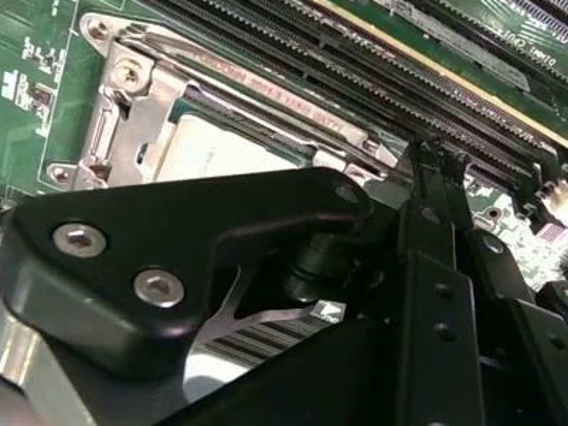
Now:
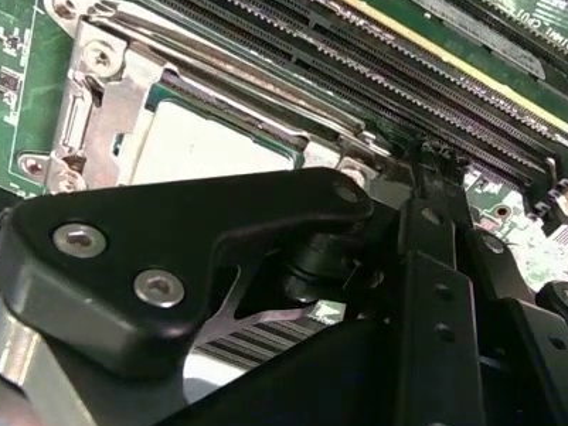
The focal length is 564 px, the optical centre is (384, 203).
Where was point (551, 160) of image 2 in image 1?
[537, 165]
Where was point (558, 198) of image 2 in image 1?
[544, 199]
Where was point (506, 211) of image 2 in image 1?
[497, 213]
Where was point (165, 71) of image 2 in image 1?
[187, 87]
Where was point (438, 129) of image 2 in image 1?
[435, 138]
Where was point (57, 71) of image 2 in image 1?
[88, 87]
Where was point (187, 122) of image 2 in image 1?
[207, 133]
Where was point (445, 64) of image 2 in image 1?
[441, 79]
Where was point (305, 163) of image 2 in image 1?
[311, 167]
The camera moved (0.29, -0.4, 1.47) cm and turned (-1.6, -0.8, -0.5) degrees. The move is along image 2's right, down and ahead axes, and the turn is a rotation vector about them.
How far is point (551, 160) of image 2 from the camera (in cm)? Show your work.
Same point in image 1: (537, 165)
Lens distortion: small
Without the rotation = (537, 165) rotated by (1.6, 0.8, 0.5) degrees = (546, 150)
Disparity in y = 150 - 160 = -10 px
Pixels from centre = 150 - 203 = -53 px
Depth = (focal length · move down - pixels from centre · move ahead) / disparity = (564 · (-0.4) - (-53) · 1.47) / (-10) = (-225.6 - (-77.91)) / (-10) = -147.69 / (-10) = 14.8 cm
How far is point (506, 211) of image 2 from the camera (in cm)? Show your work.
Same point in image 1: (497, 213)
Lens distortion: small
Without the rotation = (497, 213) rotated by (1.6, 0.8, 0.5) degrees = (505, 198)
Disparity in y = 198 - 211 = -13 px
Pixels from centre = 198 - 203 = -5 px
Depth = (focal length · move down - pixels from centre · move ahead) / disparity = (564 · (-0.4) - (-5) · 1.47) / (-13) = (-225.6 - (-7.35)) / (-13) = -218.25 / (-13) = 16.8 cm
